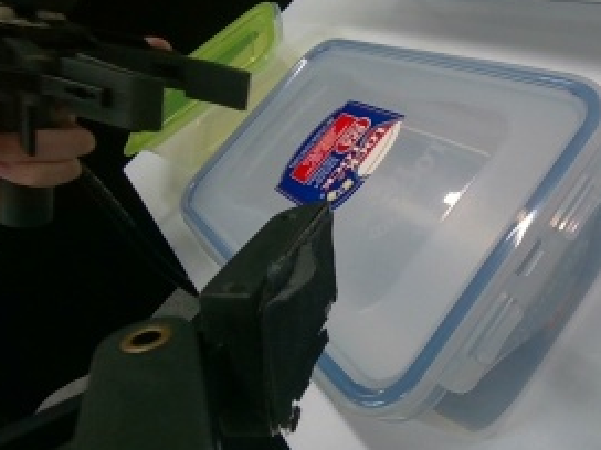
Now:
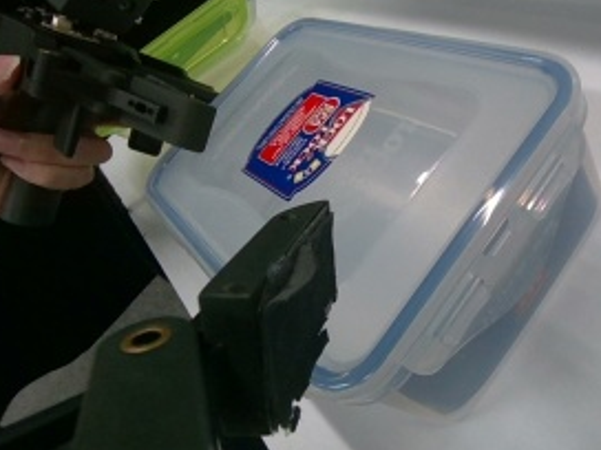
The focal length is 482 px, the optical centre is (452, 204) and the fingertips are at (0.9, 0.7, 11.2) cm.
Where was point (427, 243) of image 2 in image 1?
[460, 263]
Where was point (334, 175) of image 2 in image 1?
[367, 194]
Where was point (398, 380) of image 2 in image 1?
[434, 398]
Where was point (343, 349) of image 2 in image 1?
[379, 367]
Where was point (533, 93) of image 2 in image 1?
[563, 114]
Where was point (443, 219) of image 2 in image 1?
[475, 239]
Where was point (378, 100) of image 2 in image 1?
[409, 120]
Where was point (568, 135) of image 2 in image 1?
[599, 156]
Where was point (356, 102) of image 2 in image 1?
[387, 122]
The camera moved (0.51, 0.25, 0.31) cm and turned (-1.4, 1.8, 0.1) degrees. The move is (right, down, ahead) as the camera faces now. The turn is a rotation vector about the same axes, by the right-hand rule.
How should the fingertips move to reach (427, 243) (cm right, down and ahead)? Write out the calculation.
Same point in image 1: (460, 263)
Lens distortion: small
Without the rotation = (460, 263) rotated by (1.4, -1.8, -0.1) degrees = (445, 251)
Parallax in x = 445 - 427 = 18 px
Pixels from centre = 445 - 452 = -7 px
Depth = (focal length * move right - pixels from centre * move ahead) / parallax = (482 * 0.51 - (-7) * 0.31) / 18 = (245.82 - (-2.17)) / 18 = 247.99 / 18 = 13.8 cm
Right of the camera = (x - centre x) * depth / focal length = (427 - 452) * 13.8 / 482 = -0.7 cm
Down from the camera = (y - centre y) * depth / focal length = (243 - 204) * 13.8 / 482 = 1.1 cm
Offset = (right, down, depth) - fingertips = (-0.7, 1.1, 13.8) - (0.9, 0.7, 11.2) = (-1.6, 0.4, 2.6) cm
Between the fingers? no
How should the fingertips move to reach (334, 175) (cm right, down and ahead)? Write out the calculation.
Same point in image 1: (367, 194)
Lens distortion: small
Without the rotation = (367, 194) rotated by (1.4, -1.8, -0.1) degrees = (351, 182)
Parallax in x = 351 - 334 = 17 px
Pixels from centre = 351 - 452 = -101 px
Depth = (focal length * move right - pixels from centre * move ahead) / parallax = (482 * 0.51 - (-101) * 0.31) / 17 = (245.82 - (-31.31)) / 17 = 277.13 / 17 = 16.3 cm
Right of the camera = (x - centre x) * depth / focal length = (334 - 452) * 16.3 / 482 = -4.0 cm
Down from the camera = (y - centre y) * depth / focal length = (175 - 204) * 16.3 / 482 = -1.0 cm
Offset = (right, down, depth) - fingertips = (-4.0, -1.0, 16.3) - (0.9, 0.7, 11.2) = (-4.9, -1.7, 5.1) cm
Between the fingers? no
